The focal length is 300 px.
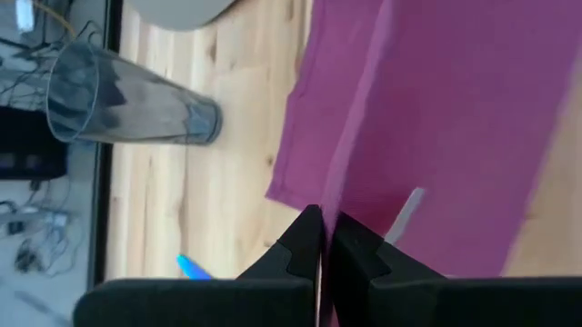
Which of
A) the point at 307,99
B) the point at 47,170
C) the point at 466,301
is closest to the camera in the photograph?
the point at 466,301

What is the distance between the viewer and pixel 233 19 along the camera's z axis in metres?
0.371

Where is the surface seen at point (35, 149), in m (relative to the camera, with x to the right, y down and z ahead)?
(-1.814, -0.120, 2.047)

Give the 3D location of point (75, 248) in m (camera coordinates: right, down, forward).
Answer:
(-1.550, 0.583, 2.070)

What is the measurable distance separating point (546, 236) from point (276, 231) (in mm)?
232

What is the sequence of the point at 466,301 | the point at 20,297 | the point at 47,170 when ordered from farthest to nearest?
the point at 20,297
the point at 47,170
the point at 466,301

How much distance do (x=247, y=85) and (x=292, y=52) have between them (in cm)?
6.7

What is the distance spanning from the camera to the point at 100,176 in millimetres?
485

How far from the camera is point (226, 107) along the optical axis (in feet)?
1.210

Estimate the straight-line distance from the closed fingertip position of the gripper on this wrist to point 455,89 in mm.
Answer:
178

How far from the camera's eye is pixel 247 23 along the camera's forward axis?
0.360 metres

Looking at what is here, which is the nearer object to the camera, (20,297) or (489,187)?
(489,187)

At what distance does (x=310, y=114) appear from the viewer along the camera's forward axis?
0.310 m

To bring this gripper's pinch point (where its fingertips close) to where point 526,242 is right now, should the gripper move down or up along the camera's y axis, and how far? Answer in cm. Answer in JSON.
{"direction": "down", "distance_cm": 3.8}

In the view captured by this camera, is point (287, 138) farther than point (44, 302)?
No

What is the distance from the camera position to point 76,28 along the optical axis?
2272 millimetres

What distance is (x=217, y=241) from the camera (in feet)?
1.195

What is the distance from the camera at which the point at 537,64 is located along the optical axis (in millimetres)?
210

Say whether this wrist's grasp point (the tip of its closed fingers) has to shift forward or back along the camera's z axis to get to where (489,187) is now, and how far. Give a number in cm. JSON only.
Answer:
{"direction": "forward", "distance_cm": 10.3}

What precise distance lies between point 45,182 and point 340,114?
9.526 feet

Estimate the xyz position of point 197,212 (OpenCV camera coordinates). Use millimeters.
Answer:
(-124, 60, 384)

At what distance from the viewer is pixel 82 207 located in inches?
81.33

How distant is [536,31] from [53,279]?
2.962 meters

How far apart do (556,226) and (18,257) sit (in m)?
3.487

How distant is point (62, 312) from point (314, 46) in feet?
8.974

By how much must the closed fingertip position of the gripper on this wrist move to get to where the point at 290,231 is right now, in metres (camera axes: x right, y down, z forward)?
(-0.011, -0.001, -0.030)
